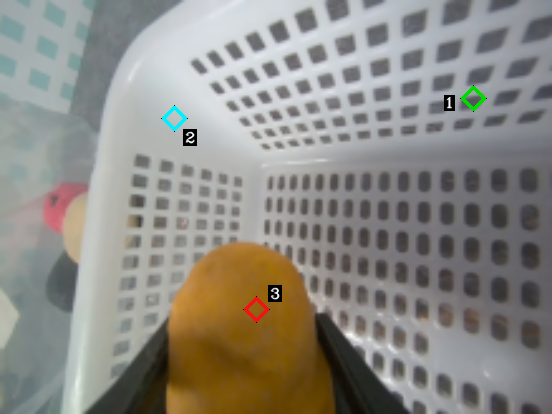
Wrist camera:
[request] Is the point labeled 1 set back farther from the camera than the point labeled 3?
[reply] yes
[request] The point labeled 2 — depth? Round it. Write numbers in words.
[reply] twelve centimetres
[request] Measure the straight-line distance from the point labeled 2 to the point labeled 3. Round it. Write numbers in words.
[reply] eleven centimetres
